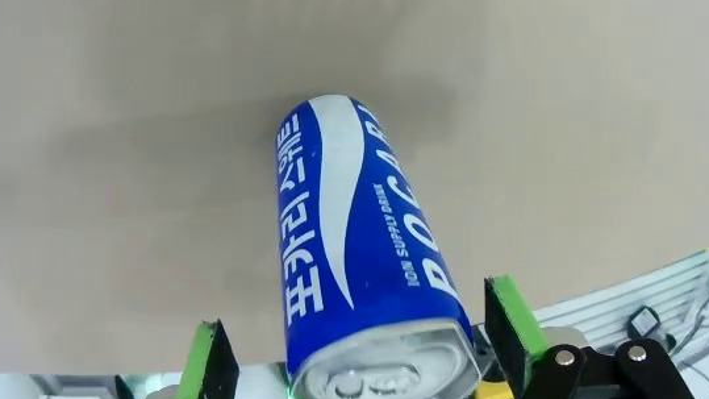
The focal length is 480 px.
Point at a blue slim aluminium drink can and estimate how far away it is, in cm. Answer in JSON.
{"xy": [376, 320], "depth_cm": 10.7}
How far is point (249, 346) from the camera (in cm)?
29.1
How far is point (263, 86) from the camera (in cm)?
21.1
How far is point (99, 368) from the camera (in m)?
0.283
